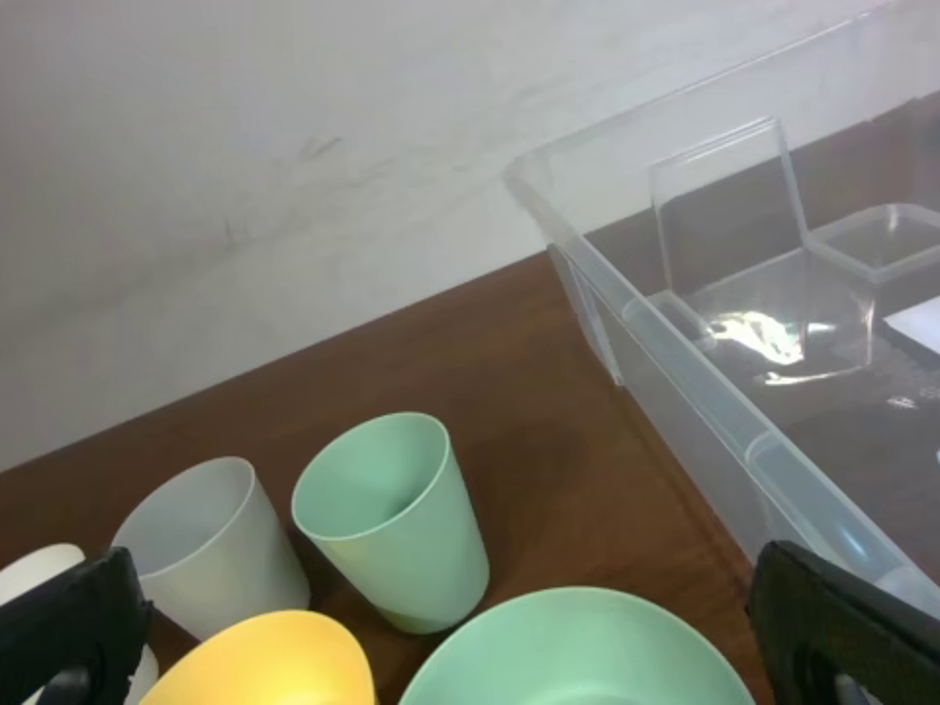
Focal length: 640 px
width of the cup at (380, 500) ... 6.7 cm
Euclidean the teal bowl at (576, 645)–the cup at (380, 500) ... 12.6 cm
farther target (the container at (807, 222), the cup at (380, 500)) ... The container
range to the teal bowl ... 24.2 cm
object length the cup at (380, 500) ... 10.2 cm
